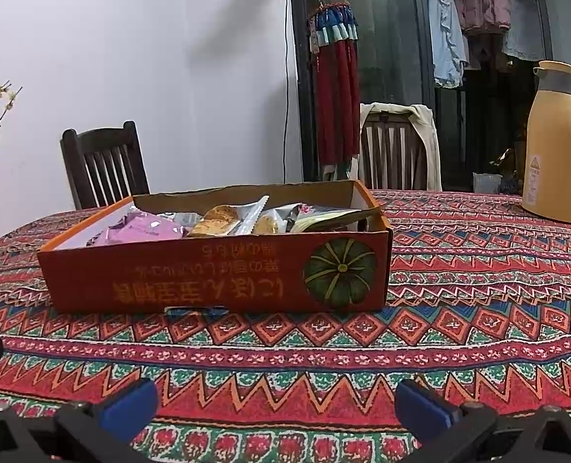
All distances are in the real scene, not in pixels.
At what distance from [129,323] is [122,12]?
1428mm

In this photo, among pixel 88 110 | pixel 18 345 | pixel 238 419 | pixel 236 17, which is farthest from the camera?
pixel 236 17

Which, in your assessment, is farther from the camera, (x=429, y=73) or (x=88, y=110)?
(x=429, y=73)

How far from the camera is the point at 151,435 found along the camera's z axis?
17.4cm

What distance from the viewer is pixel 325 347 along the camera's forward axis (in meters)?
0.25

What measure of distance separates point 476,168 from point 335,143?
8.258 ft

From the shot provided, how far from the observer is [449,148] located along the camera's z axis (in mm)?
3212

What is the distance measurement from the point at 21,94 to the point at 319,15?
1.25 m

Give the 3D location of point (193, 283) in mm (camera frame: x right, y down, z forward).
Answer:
(-76, 42, 293)

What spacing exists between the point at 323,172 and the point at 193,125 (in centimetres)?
80.5

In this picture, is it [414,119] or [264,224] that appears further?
[414,119]

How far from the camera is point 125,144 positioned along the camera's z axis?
49.12 inches

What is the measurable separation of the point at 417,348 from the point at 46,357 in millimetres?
300

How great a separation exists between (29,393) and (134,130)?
1.26 metres

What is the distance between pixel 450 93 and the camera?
2978 mm

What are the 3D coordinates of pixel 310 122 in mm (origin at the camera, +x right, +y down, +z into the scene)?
(129, -561, 1798)

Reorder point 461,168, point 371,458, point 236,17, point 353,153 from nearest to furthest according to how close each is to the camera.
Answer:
point 371,458, point 353,153, point 236,17, point 461,168

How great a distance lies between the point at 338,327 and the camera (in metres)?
0.27

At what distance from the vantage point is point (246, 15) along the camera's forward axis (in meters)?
1.81

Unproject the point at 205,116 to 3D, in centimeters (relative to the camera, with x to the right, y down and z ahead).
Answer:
(-44.3, -66.5, 197.5)

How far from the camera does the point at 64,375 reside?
225mm

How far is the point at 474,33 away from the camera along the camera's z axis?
2465 millimetres

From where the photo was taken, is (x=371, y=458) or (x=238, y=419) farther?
(x=238, y=419)
